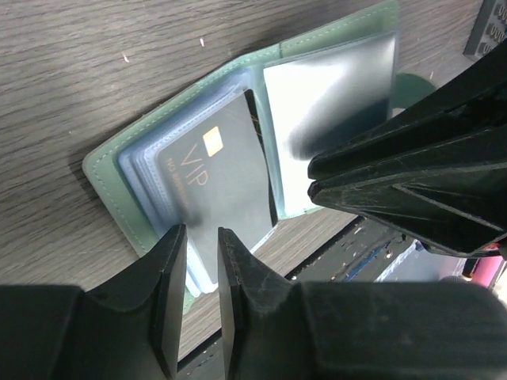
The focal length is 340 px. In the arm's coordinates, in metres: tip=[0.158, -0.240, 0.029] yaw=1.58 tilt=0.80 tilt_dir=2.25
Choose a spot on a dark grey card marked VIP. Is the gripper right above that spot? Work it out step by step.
Dark grey card marked VIP: at (226, 190)
Going straight down, the gripper lands at: (193, 229)
Error right in the picture ≈ 0.020 m
Error up in the picture ≈ 0.013 m
Picture right, in the arm's axes = (cos(yaw), sin(yaw)) = (cos(1.58), sin(1.58)) = (-0.009, 1.000)
Picture up, in the arm's axes = (-sin(yaw), cos(yaw)) = (-1.000, -0.009)
Move = error right * picture right + error up * picture up = 0.020 * (-0.009, 1.000) + 0.013 * (-1.000, -0.009) = (-0.013, 0.020) m
Goal = tip + move = (0.158, -0.240) + (-0.013, 0.020) = (0.145, -0.220) m
Distance to move = sqrt((-0.013)^2 + 0.020^2) = 0.024 m
Lined up (within 0.02 m)? 0.024 >= 0.02, so no
